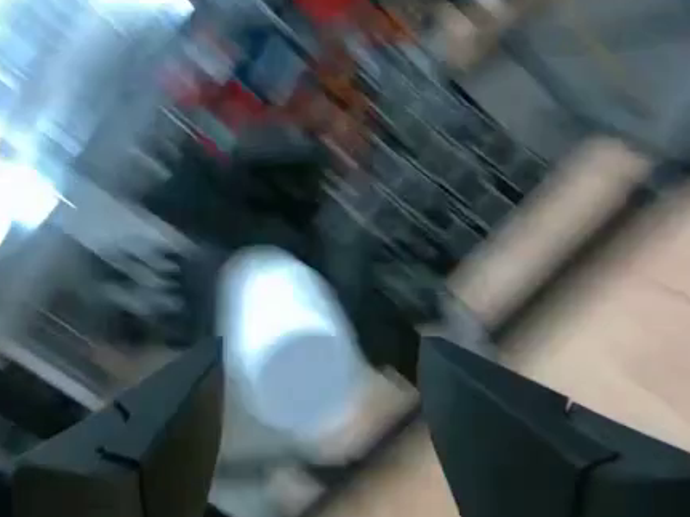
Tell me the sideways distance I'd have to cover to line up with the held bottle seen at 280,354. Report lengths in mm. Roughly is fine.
left by 8 mm
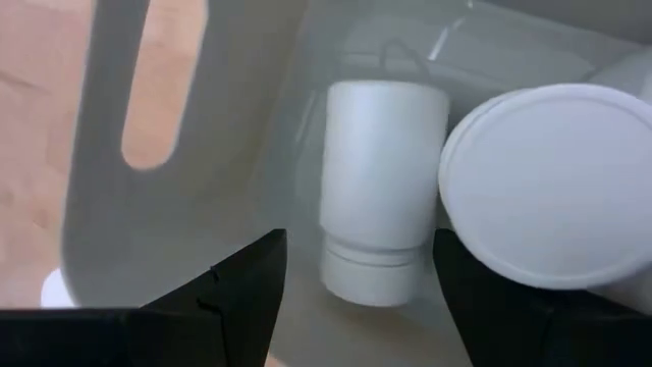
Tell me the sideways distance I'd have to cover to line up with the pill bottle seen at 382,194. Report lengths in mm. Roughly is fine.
right by 4 mm
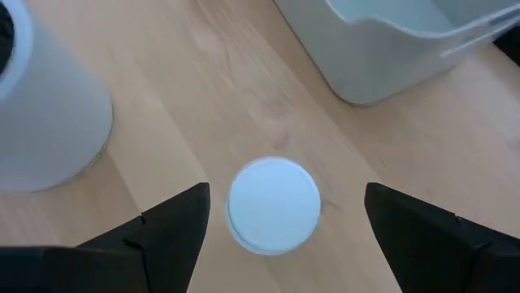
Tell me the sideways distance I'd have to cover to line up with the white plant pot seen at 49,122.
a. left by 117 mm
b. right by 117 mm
a
